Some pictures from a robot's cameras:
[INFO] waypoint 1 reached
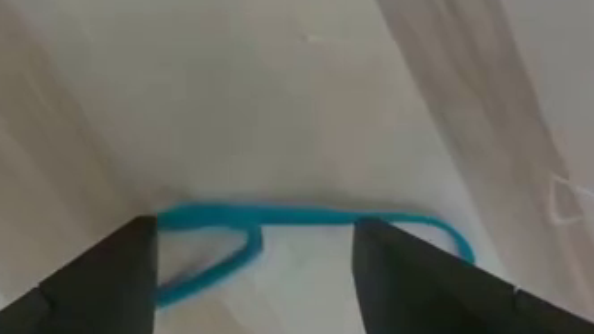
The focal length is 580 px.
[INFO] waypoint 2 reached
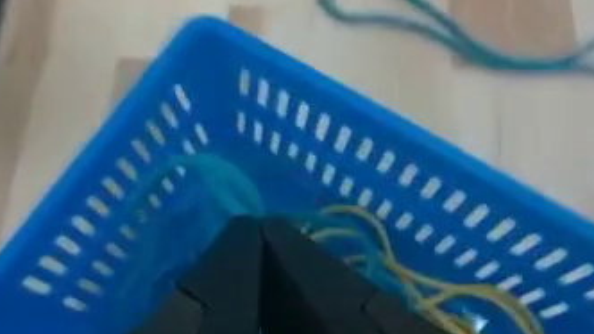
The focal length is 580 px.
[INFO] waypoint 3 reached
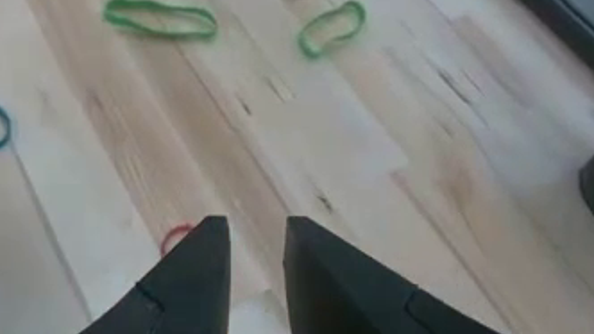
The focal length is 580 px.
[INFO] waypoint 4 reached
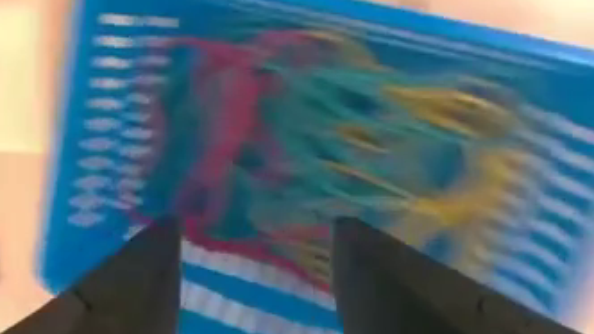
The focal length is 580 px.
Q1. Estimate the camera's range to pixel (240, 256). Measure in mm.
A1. 224 mm.

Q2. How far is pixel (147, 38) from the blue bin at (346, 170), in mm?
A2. 84 mm.

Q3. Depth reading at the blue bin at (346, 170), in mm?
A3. 211 mm.

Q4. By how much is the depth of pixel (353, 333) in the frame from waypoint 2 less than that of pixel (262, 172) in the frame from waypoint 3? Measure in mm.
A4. 273 mm.

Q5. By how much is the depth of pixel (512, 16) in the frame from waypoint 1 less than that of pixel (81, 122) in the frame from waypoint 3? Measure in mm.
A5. 197 mm.

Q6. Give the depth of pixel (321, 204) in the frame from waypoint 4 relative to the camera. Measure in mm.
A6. 215 mm.

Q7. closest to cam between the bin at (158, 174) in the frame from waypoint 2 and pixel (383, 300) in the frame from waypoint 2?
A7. Pixel (383, 300) in the frame from waypoint 2.

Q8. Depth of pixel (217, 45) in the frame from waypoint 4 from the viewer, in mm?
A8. 207 mm.

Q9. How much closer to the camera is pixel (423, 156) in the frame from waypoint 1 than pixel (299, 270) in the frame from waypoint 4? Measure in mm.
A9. 101 mm.

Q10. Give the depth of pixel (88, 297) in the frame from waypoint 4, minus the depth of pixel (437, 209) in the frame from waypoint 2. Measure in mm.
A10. -108 mm.

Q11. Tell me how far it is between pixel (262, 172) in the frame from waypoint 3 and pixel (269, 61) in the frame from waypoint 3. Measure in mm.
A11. 90 mm.

